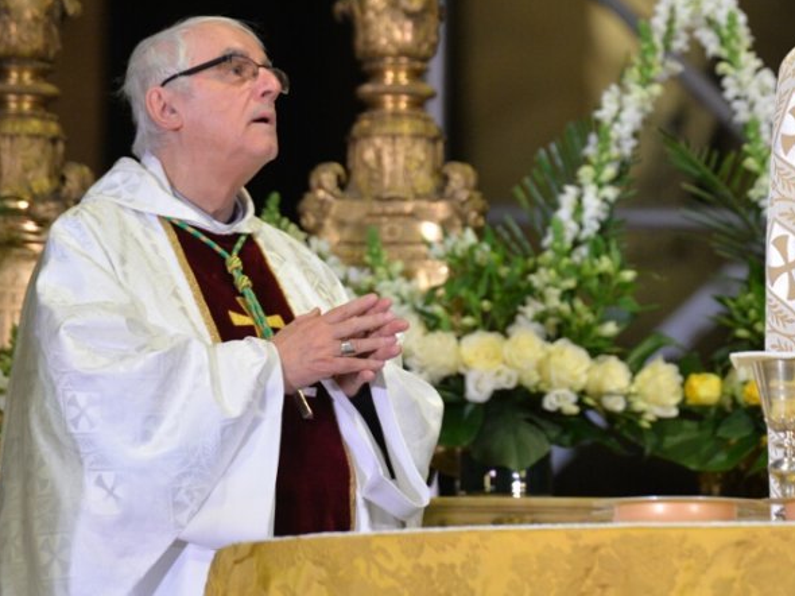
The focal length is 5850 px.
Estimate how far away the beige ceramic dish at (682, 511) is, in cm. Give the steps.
Edges: (612, 509), (738, 509)
Physical size ≈ 16.5 cm
Apparent size = 738 - 612 = 126 px
Depth = focal length * physical size / apparent size = 5850 * 16.5 / 126 = 766.1 cm
